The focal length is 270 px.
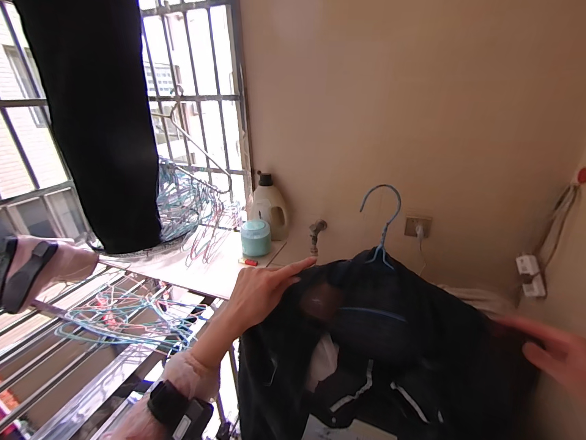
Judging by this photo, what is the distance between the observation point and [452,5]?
101.1cm

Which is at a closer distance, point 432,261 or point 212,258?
point 212,258

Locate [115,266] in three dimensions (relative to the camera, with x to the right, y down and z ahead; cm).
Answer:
(-69.2, 18.2, 103.2)

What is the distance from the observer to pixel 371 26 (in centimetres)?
109.4

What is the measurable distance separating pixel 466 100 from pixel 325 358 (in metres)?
1.17

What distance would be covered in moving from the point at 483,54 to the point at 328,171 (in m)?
0.73

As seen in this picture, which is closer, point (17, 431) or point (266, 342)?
point (266, 342)

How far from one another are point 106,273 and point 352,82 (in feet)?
4.22

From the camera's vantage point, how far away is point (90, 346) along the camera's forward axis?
72.4cm

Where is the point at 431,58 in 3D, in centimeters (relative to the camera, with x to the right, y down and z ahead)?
(57.7, -67.1, 110.2)

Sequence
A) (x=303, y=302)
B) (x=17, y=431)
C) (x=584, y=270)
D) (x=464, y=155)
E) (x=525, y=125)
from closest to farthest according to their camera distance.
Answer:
(x=303, y=302) < (x=17, y=431) < (x=584, y=270) < (x=525, y=125) < (x=464, y=155)

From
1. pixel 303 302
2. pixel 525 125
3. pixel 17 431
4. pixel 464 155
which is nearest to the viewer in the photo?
pixel 303 302

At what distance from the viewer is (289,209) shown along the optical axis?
1.21 meters

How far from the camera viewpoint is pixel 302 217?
123.3 centimetres

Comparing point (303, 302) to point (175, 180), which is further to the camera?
point (175, 180)

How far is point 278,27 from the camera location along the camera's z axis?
1.03 m

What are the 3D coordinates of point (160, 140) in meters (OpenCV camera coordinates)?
(-0.584, -0.349, 1.170)

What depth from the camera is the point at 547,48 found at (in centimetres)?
90.4

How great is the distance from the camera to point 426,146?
119.4 cm

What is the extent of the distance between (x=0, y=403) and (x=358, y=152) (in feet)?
4.56

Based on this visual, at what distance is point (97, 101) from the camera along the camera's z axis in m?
0.66

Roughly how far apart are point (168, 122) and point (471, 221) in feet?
4.53

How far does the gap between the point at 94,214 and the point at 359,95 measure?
1099 mm
